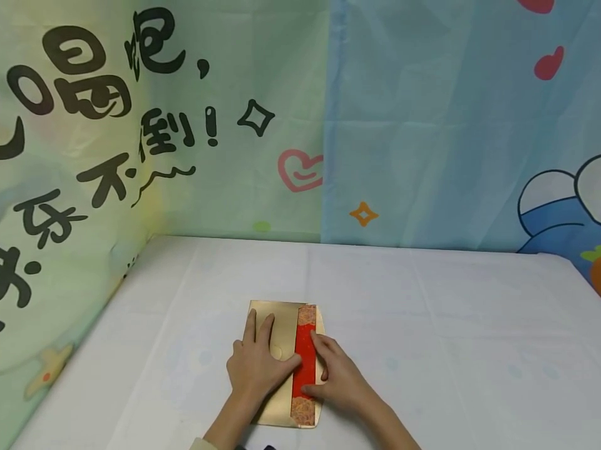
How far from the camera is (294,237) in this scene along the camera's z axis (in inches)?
30.65

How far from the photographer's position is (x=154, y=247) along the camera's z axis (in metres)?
0.758

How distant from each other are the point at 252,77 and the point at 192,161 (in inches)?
9.10

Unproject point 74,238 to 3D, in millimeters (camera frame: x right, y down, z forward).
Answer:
(-392, 27, 520)

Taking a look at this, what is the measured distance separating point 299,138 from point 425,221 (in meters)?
0.351

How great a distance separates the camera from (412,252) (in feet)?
2.511

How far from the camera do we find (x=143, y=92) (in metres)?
0.517

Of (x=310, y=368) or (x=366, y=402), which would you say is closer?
(x=366, y=402)

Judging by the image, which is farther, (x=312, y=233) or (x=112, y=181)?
(x=312, y=233)

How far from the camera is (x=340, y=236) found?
0.764 metres

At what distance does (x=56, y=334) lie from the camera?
48.3 centimetres

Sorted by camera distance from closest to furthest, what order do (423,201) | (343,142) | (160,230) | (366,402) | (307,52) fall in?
1. (366,402)
2. (307,52)
3. (343,142)
4. (423,201)
5. (160,230)

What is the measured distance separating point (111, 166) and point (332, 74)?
403mm

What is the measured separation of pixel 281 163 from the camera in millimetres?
645

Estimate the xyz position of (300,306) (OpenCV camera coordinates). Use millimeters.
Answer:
(-1, 173, 593)

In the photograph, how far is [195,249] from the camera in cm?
75.2

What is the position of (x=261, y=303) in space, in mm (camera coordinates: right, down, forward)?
(-76, 170, 599)

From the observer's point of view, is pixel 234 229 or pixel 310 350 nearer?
pixel 310 350

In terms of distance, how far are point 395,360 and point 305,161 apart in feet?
1.442

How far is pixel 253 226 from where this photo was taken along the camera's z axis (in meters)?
0.768

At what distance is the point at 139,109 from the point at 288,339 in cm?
51.3

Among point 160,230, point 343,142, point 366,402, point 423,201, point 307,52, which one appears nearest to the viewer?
point 366,402

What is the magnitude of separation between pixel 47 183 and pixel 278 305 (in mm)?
436
